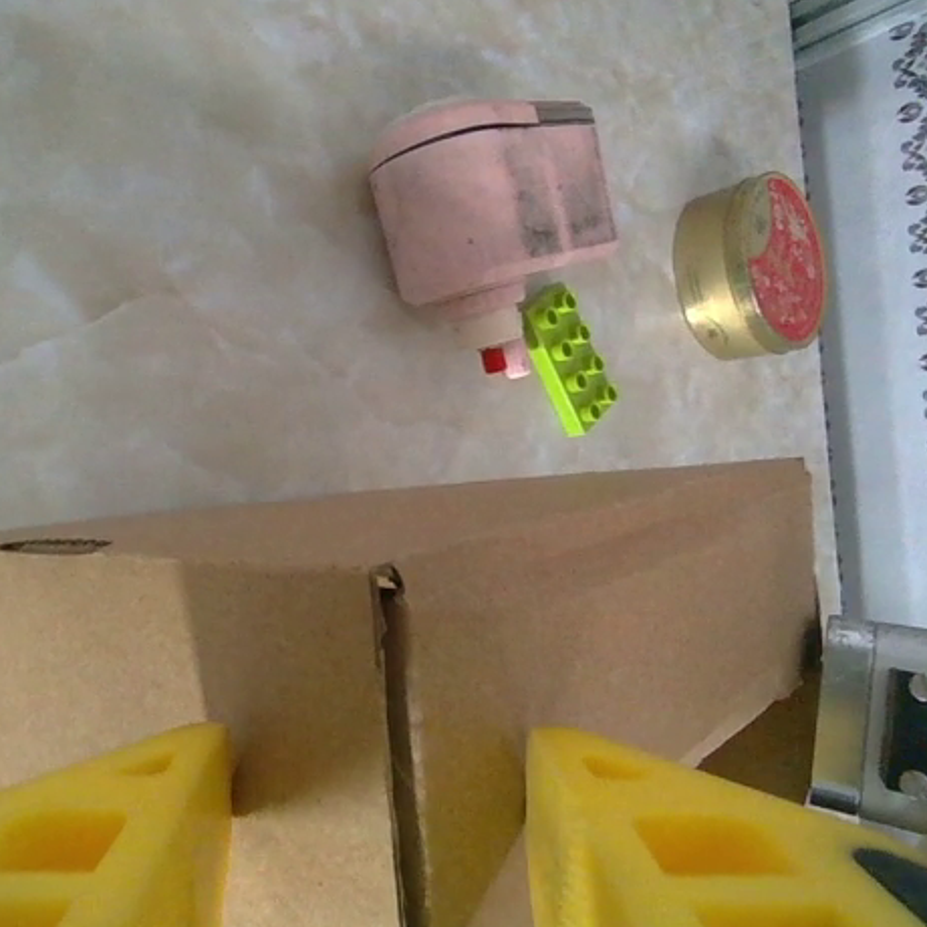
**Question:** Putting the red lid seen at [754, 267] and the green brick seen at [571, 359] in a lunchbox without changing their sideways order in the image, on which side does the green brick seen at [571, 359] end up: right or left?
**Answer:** left

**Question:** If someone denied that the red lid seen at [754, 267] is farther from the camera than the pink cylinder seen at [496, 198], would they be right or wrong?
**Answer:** wrong

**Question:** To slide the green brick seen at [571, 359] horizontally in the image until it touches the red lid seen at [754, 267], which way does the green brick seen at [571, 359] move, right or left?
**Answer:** right

